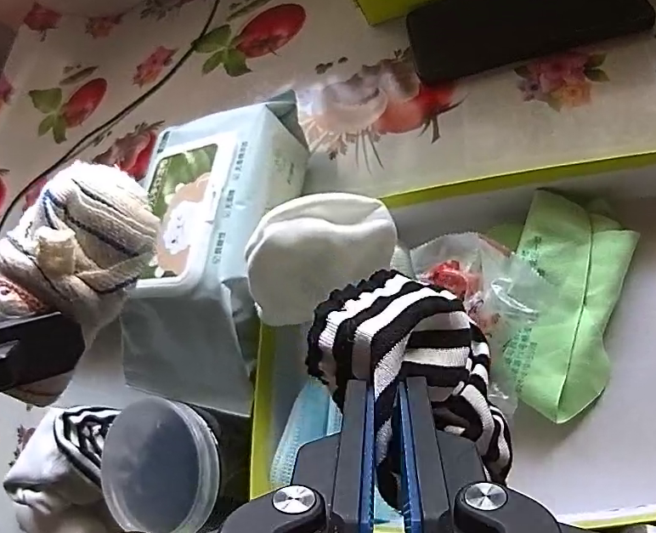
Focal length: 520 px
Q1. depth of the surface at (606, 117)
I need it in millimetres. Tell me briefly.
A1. 253 mm or so.

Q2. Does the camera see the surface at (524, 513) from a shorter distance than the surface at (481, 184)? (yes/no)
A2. Yes.

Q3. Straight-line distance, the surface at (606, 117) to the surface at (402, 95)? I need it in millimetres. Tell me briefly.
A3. Roughly 131 mm.

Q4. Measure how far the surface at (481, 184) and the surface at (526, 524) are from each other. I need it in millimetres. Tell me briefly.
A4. Roughly 188 mm.

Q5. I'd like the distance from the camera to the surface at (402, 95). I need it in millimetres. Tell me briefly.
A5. Roughly 323 mm from the viewpoint.

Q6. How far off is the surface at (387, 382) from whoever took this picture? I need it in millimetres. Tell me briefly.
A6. Around 116 mm.

